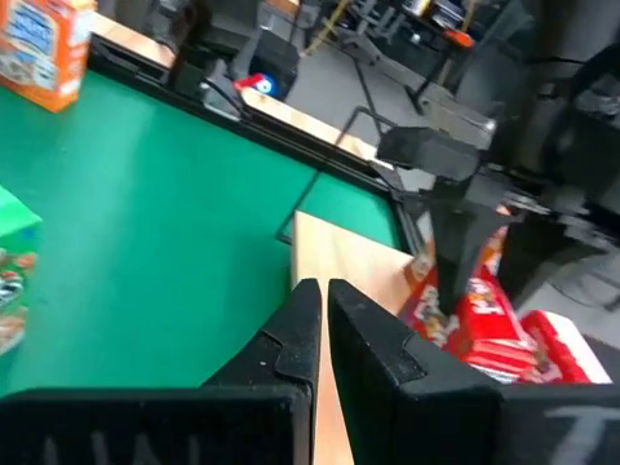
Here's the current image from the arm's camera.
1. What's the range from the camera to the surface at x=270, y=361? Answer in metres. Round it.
Its depth is about 0.06m.
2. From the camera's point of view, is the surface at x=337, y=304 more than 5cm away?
yes
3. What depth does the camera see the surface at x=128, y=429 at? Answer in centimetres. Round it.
Roughly 3cm from the viewpoint.
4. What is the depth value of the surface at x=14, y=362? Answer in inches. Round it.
10in from the camera.
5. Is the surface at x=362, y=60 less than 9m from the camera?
yes
